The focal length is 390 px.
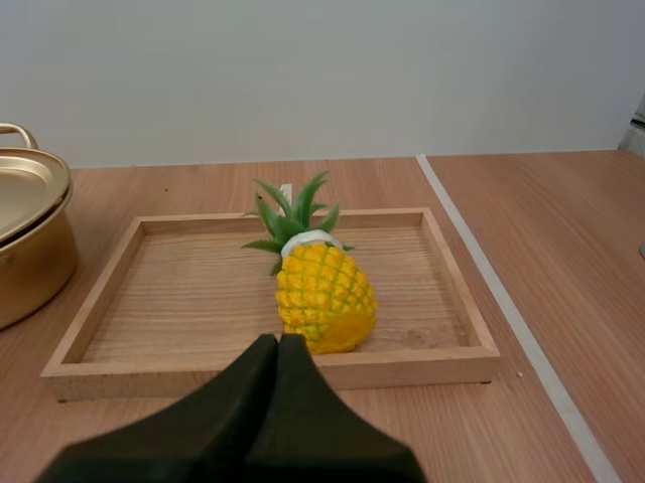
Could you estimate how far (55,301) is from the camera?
0.968 feet

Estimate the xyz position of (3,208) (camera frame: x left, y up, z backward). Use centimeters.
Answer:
(22.2, 2.5, -26.7)

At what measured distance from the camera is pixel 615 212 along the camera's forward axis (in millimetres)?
390

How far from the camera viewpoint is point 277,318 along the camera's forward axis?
0.883 ft

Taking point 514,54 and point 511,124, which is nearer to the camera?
point 514,54

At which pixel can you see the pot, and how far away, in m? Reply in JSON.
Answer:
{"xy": [30, 253], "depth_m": 0.260}

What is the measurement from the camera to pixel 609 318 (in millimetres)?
279

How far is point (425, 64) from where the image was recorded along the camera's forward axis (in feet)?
1.379

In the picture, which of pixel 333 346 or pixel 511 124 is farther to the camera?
pixel 511 124

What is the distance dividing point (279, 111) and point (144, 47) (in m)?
0.148

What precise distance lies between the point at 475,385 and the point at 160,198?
1.141ft

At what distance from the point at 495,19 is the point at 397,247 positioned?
268mm

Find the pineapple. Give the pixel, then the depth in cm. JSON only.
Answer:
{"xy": [323, 297], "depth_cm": 20.8}

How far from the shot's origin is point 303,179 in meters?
0.444

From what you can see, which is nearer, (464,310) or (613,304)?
(464,310)

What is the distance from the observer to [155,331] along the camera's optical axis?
10.23 inches

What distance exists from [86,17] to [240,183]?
211 millimetres

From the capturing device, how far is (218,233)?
0.345m

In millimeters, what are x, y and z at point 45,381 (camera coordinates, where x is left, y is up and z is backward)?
(174, -85, -241)
